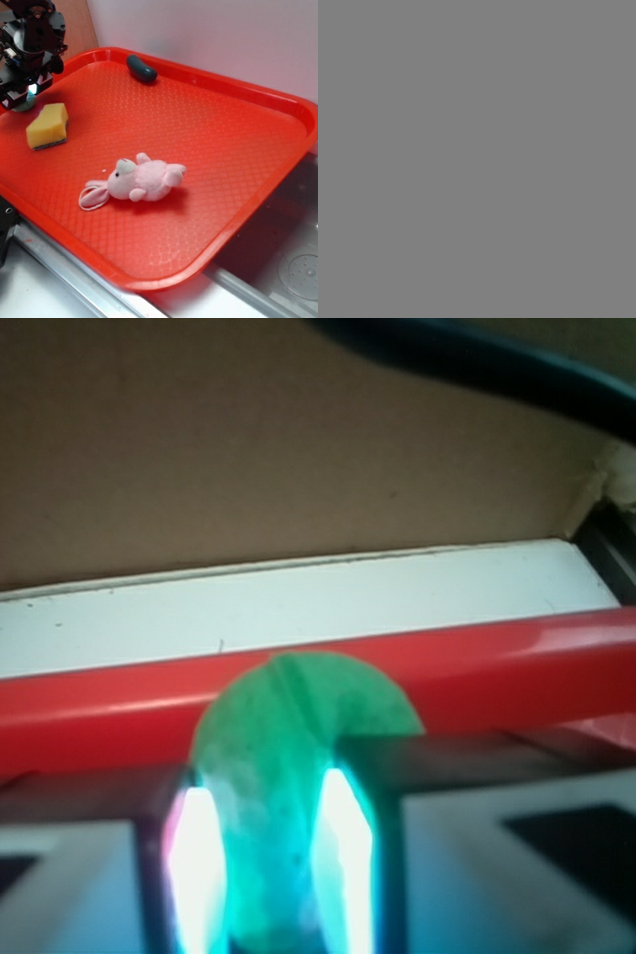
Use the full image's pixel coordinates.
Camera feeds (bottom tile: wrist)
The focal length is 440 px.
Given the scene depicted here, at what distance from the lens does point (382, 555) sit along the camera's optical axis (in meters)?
0.14

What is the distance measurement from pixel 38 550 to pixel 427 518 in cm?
10.9

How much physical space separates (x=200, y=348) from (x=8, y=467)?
0.163 ft

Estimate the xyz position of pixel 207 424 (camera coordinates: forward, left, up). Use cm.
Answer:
(9.4, 2.4, 4.7)

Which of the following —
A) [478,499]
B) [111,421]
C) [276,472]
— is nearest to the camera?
[111,421]

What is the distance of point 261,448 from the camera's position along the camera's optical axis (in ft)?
0.34

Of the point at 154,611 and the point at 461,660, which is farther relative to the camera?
the point at 154,611

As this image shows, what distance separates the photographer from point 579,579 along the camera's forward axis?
142mm

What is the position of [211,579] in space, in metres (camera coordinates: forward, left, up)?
(0.125, 0.031, 0.016)

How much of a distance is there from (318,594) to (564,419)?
80 millimetres

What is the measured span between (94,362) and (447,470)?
0.09 meters

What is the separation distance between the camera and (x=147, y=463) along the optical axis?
9.7 cm

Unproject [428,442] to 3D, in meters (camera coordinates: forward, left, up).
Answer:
(0.113, -0.028, 0.049)

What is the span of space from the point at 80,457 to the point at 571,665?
0.12 meters

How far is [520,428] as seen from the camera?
11.7 cm

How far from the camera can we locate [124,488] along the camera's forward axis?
0.10 m

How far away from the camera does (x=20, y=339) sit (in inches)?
2.76

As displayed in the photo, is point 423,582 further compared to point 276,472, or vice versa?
point 423,582

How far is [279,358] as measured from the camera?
8.8cm

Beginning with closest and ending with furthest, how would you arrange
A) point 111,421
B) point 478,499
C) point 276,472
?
1. point 111,421
2. point 276,472
3. point 478,499

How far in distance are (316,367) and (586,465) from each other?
90 mm

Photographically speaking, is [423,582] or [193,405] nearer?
[193,405]

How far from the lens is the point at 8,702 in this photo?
2.96 inches
